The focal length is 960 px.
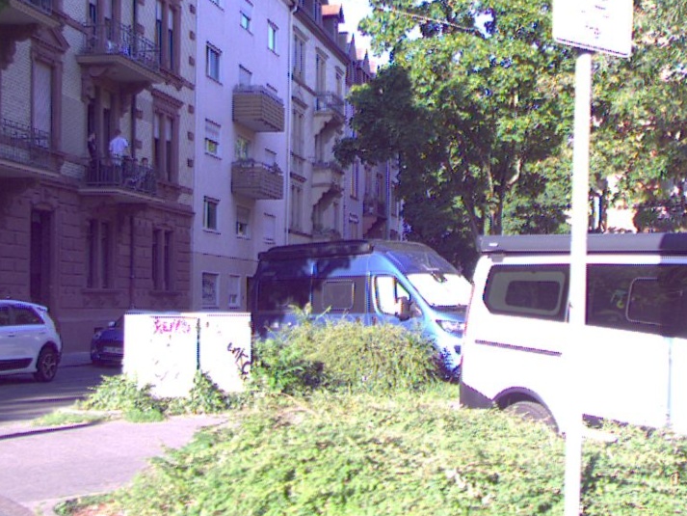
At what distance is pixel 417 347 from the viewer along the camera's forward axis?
47.1ft

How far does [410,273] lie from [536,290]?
8.48 metres

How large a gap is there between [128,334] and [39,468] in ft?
13.1

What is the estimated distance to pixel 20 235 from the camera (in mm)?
24724

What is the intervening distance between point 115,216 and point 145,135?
128 inches

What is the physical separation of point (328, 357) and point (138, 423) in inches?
175

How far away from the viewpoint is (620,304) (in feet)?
25.3

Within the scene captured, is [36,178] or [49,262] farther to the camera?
[49,262]

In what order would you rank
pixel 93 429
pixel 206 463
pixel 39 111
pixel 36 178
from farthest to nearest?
pixel 39 111, pixel 36 178, pixel 93 429, pixel 206 463

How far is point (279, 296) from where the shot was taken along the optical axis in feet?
61.5

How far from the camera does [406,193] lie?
33.3 meters

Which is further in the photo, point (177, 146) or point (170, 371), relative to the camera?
point (177, 146)

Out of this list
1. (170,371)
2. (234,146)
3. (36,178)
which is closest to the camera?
(170,371)

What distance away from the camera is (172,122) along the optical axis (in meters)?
34.1

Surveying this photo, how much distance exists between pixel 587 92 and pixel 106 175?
82.0 ft

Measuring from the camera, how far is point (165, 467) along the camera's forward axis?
6315mm

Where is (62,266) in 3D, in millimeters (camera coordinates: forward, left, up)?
(26665, 7880, -234)

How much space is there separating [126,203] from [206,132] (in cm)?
803

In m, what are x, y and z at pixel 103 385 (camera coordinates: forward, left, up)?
(11.29, 2.86, -1.47)

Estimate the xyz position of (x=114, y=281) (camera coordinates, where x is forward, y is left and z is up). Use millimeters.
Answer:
(29792, 7173, -696)

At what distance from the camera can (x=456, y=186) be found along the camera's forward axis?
28334 millimetres

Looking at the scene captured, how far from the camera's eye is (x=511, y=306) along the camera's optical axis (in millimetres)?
8543
